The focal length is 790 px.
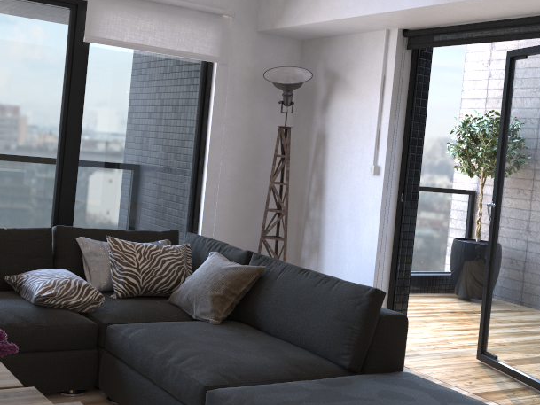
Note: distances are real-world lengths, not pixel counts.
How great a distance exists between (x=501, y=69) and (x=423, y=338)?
3.54 meters

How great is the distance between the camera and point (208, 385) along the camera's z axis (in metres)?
2.92

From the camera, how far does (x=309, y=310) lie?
3531 mm

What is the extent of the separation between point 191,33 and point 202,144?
2.46 feet

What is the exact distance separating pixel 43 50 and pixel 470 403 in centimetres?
320

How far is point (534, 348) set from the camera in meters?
4.82

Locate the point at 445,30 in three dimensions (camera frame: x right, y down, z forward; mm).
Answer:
(1013, -995, 4561)

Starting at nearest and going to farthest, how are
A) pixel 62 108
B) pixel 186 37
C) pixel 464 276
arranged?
pixel 62 108
pixel 186 37
pixel 464 276

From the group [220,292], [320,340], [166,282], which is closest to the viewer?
[320,340]

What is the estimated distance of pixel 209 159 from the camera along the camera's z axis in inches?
209

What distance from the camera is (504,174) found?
5.20 m

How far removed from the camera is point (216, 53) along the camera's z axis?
5.26 m

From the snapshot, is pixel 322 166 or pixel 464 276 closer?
pixel 322 166

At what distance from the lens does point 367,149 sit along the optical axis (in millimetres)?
5025

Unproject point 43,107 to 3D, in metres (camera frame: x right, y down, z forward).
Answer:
(-1.39, -0.58, 4.72)

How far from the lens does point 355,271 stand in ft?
16.6

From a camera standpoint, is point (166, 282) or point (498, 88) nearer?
point (166, 282)

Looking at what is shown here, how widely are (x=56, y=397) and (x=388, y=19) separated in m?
2.74

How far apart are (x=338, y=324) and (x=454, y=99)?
134 feet

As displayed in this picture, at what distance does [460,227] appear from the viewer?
8.38 meters

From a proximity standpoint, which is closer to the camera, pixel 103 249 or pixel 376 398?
pixel 376 398

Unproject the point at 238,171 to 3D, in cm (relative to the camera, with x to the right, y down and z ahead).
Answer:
(-22, -22, 546)

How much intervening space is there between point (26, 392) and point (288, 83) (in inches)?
119
